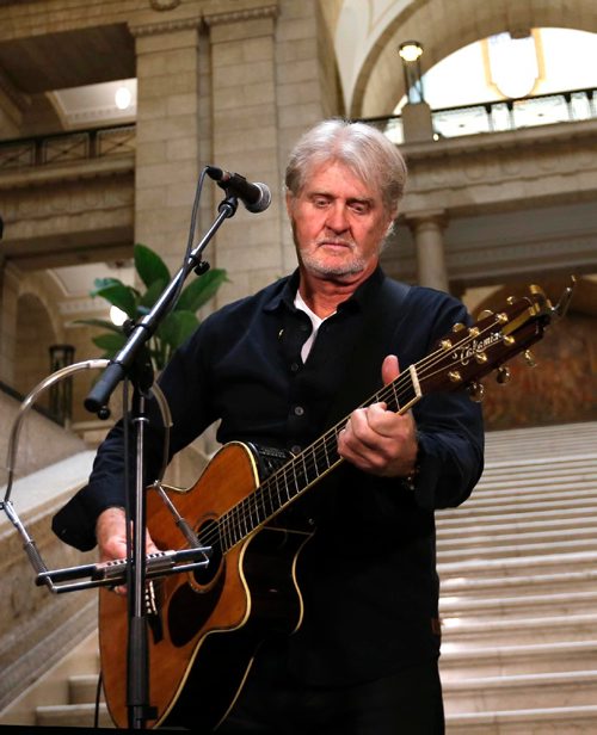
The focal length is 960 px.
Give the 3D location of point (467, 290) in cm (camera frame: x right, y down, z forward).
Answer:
(395, -180, 2255)

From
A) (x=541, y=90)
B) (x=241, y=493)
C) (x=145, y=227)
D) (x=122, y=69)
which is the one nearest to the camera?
(x=241, y=493)

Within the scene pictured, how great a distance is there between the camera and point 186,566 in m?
1.84

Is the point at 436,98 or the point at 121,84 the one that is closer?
the point at 121,84

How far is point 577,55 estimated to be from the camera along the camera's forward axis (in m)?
23.7

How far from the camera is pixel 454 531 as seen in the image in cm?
691

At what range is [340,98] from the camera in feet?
58.1

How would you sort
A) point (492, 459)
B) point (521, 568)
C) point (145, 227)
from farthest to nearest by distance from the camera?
1. point (145, 227)
2. point (492, 459)
3. point (521, 568)

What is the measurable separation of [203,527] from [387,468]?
0.67 meters

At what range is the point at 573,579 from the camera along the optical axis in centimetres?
558

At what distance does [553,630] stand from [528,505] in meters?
2.59

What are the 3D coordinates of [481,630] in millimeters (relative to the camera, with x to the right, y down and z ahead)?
(961, 1380, 5055)

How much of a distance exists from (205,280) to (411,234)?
824 cm

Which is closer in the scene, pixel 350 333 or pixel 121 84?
pixel 350 333

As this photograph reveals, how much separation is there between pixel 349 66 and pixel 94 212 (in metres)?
6.51

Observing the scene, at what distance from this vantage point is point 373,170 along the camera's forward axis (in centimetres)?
224

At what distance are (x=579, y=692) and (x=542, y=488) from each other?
3883 millimetres

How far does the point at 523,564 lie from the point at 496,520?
1.25 meters

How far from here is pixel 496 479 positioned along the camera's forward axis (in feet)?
29.0

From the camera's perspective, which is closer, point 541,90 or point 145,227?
point 145,227

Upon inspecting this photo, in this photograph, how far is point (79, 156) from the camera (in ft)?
54.3

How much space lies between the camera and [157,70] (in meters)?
14.9

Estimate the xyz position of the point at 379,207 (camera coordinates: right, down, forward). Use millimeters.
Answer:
(189, -377, 2264)
